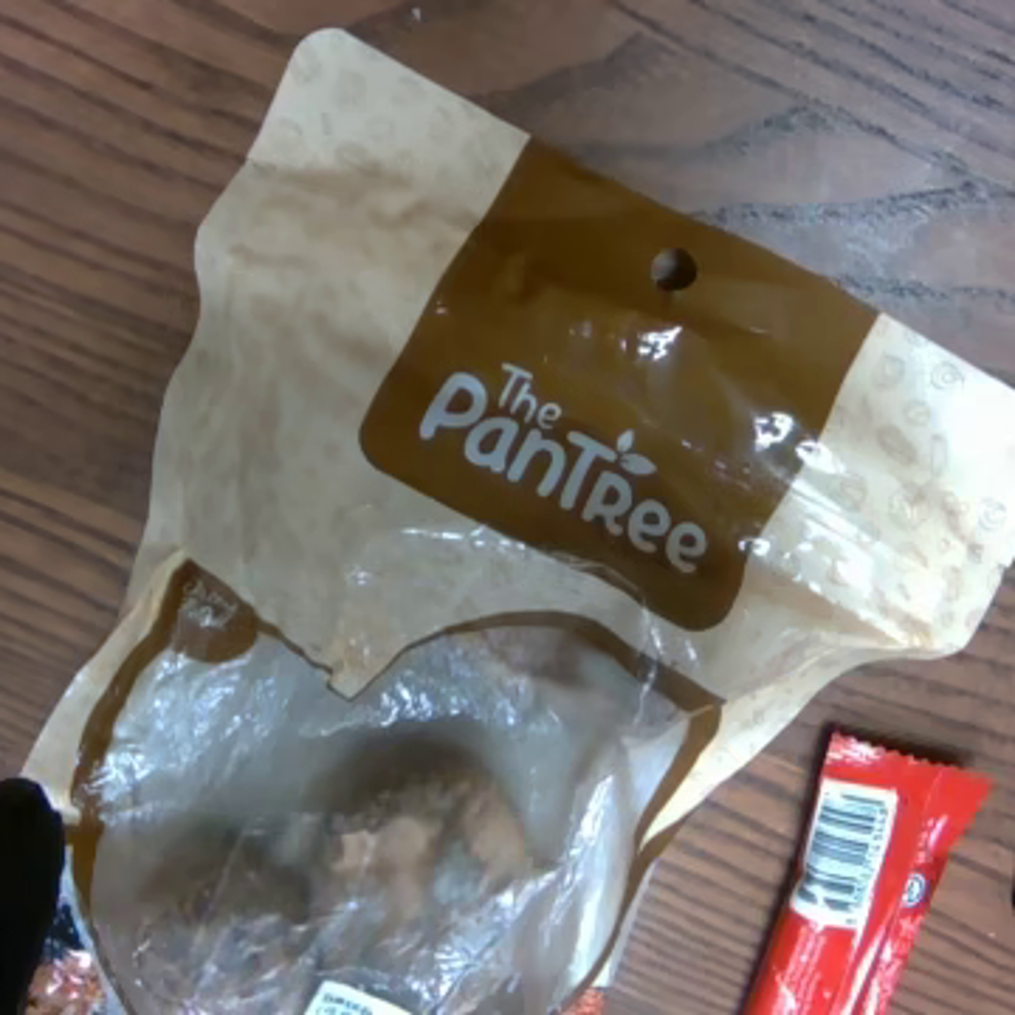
in camera coordinates (x right, y down, z forward), what is the position of the printed barcode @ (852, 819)? use inches.
(2.7, 2.5, 7.4)
